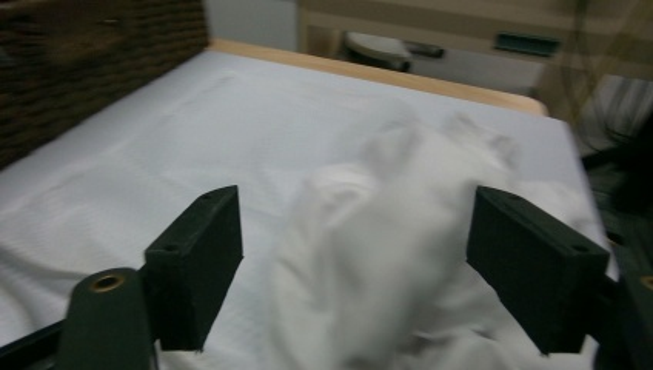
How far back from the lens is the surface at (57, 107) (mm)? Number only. 313
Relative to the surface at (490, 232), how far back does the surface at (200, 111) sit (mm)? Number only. 268
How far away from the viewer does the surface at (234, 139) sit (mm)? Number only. 324
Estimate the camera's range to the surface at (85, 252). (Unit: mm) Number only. 225
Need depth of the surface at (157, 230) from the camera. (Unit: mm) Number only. 240
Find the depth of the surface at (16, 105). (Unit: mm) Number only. 282
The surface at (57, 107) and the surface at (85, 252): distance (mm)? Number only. 172
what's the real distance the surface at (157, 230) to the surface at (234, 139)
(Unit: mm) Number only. 119
